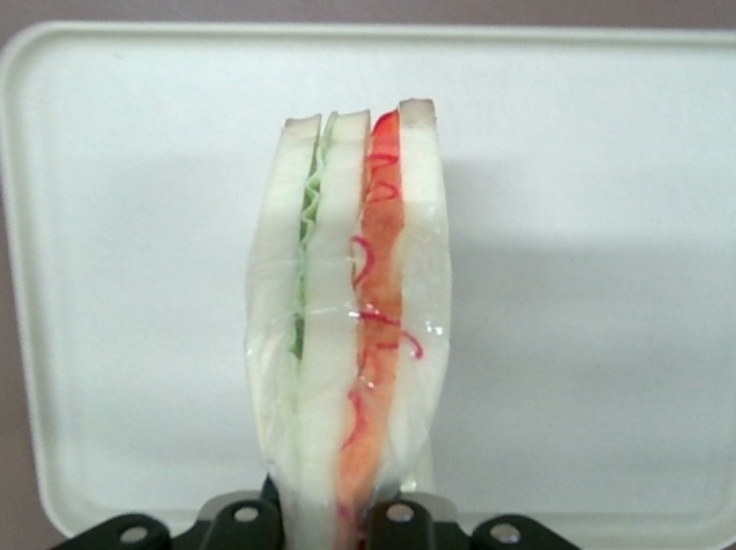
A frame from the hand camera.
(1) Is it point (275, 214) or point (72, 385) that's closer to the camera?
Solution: point (275, 214)
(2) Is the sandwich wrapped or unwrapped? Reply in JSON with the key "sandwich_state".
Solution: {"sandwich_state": "wrapped"}
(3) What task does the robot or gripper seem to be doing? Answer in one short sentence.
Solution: It seems to be picking up or placing a wrapped sandwich over a tray.
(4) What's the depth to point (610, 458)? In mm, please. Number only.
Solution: 332
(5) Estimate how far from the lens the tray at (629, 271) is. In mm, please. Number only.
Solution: 308
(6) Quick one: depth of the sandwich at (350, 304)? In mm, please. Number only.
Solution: 140
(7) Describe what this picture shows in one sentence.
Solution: A dark gripper holds a clear-wrapped white-bread sandwich with green and orange-red fillings above a pale, round-cornered tray.
